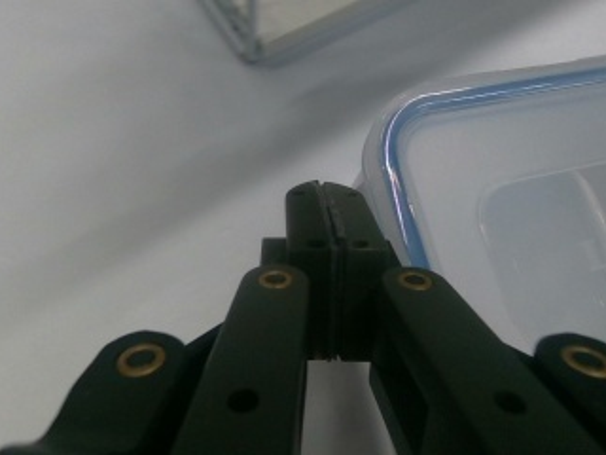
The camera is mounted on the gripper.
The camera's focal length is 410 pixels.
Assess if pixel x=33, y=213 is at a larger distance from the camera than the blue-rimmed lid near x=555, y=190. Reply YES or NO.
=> NO
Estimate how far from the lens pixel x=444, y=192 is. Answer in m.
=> 0.167 metres
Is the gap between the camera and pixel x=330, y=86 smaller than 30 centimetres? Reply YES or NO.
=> YES
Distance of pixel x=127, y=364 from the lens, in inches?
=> 2.4 inches
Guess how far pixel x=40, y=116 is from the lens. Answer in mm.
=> 152 millimetres
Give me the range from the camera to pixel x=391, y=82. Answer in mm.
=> 177 millimetres
